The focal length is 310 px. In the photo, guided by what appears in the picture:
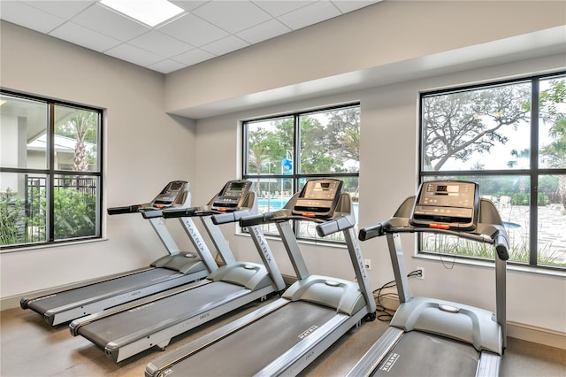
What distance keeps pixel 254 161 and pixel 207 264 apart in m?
1.86

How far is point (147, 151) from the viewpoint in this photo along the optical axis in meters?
5.12

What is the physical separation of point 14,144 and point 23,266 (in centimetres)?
151

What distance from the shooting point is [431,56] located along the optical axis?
2.95 metres

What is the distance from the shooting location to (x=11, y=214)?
3877 millimetres

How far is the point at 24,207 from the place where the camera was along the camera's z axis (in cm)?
397

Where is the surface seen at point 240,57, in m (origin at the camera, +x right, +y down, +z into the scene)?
(-0.60, -1.84, 4.36)

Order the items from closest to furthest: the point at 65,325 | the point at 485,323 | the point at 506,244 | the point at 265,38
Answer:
the point at 506,244 < the point at 485,323 < the point at 65,325 < the point at 265,38

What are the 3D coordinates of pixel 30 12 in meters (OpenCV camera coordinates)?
(-2.79, -1.94, 3.45)

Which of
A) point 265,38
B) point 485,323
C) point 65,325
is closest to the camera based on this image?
point 485,323

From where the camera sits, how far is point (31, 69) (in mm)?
3855

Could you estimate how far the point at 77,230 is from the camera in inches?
176

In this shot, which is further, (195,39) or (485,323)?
(195,39)

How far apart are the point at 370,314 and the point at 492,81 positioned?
276cm

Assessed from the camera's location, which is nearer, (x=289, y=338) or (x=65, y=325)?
(x=289, y=338)

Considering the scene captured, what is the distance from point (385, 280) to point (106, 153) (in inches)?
168

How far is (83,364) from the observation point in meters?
2.55

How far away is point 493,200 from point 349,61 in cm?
213

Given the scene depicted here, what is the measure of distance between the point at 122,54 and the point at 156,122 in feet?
3.72

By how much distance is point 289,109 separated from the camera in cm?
471

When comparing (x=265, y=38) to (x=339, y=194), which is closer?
(x=339, y=194)

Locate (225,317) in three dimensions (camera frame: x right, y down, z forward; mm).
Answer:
(-643, 1428, 3461)

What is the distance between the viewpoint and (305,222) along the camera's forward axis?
4660mm
